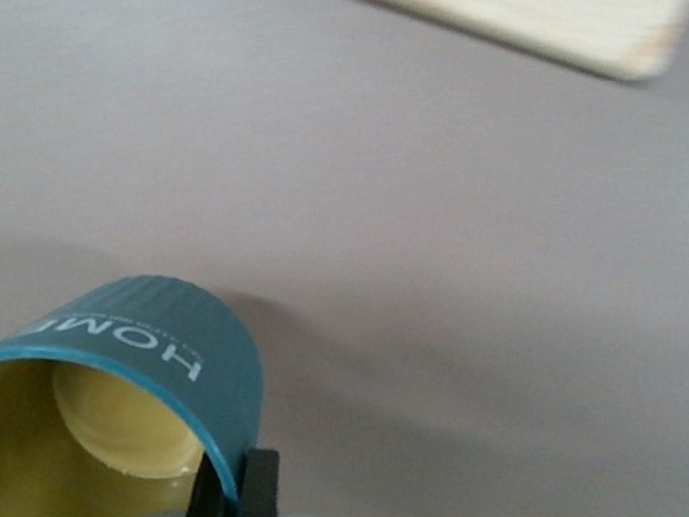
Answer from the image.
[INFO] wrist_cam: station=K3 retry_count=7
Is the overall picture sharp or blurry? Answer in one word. Blurry
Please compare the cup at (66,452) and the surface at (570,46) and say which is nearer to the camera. The cup at (66,452)
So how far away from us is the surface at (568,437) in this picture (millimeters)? 298 millimetres
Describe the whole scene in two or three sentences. A blue cup with a yellow inside and white lettering lies tilted at the lower left, with black gripper jaws at its rim. It is over a plain greyish surface with soft shadows. The rounded corner of a pale, wooden-looking board shows at the top right.
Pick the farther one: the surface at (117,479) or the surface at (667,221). The surface at (667,221)
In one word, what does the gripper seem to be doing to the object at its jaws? Grasping
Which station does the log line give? The log line gives station K3.
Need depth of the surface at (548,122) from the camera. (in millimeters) 276 millimetres
